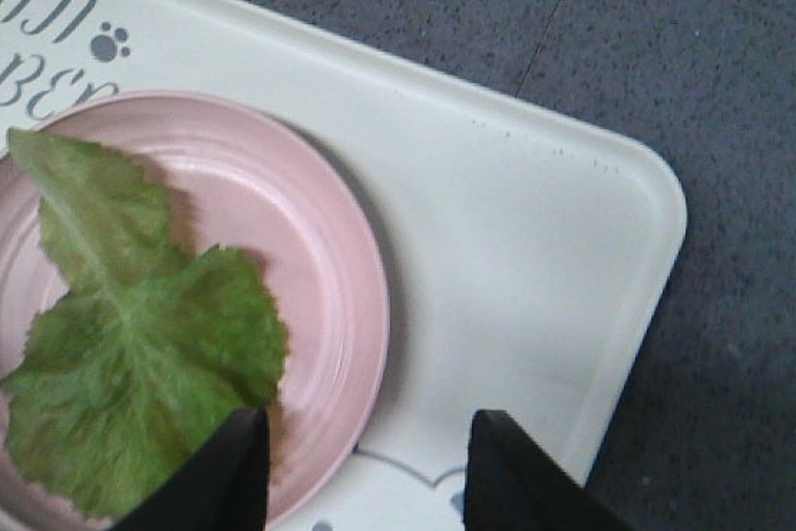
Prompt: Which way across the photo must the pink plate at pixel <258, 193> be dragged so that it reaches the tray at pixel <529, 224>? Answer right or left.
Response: right

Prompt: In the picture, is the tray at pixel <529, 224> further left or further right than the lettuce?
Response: right

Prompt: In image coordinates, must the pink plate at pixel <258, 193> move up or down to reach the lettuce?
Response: down

